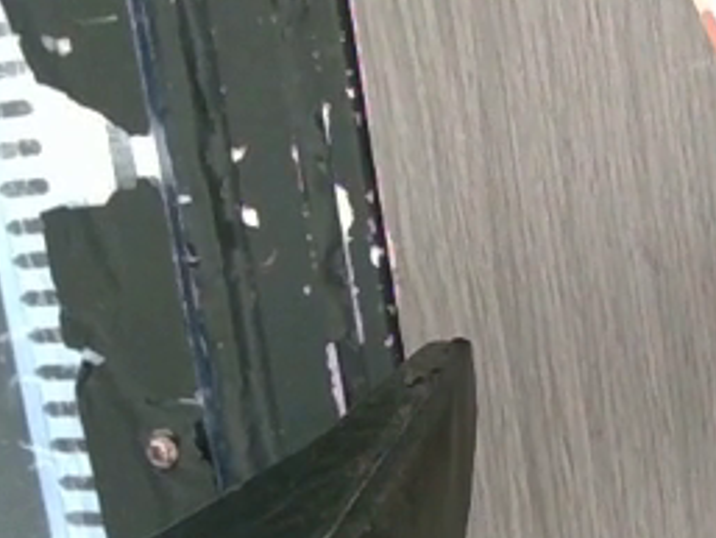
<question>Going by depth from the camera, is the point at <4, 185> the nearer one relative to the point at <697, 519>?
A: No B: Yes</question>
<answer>A: No</answer>
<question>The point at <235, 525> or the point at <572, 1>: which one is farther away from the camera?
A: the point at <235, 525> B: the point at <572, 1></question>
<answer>B: the point at <572, 1></answer>
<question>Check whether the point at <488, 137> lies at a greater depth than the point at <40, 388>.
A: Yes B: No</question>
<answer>B: No</answer>
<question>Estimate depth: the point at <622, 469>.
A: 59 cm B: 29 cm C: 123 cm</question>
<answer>B: 29 cm</answer>
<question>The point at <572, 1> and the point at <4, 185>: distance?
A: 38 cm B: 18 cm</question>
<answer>B: 18 cm</answer>
